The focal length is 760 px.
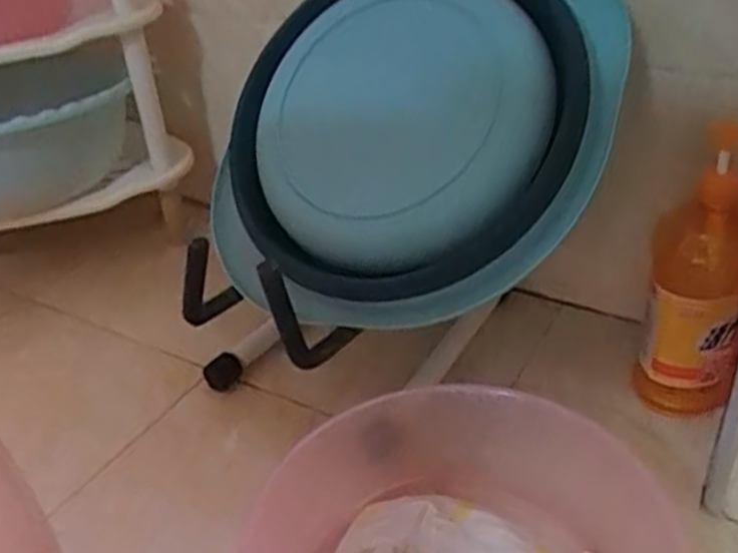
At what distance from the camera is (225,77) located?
3.174 ft

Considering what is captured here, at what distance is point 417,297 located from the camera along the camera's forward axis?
640mm

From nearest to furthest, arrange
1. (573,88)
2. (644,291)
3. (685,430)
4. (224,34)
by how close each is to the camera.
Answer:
(573,88), (685,430), (644,291), (224,34)

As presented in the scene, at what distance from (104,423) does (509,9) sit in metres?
0.58

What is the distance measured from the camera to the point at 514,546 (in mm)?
573

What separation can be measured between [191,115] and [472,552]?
689mm

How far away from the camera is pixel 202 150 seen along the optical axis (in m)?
1.02

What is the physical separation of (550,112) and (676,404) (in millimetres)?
321

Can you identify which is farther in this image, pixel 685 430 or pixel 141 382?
pixel 141 382

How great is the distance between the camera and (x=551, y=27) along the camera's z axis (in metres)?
0.61

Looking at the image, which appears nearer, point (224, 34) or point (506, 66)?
point (506, 66)

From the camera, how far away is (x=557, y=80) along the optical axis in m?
0.58

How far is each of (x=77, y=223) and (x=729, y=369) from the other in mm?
808

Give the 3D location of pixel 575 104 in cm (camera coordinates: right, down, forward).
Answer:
(16.2, -13.5, 59.0)

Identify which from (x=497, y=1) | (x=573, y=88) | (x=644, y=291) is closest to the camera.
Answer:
(x=573, y=88)

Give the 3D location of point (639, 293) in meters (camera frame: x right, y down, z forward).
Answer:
(0.293, 0.018, 0.813)

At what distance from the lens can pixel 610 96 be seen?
0.56 meters

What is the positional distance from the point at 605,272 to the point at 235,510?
45.7cm

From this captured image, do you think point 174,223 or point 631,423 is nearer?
point 631,423

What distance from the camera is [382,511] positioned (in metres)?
0.61

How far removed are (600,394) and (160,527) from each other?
0.45 metres

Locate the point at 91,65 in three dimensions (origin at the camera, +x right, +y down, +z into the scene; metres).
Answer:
(-0.342, -0.261, 0.957)

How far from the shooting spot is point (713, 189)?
632 millimetres
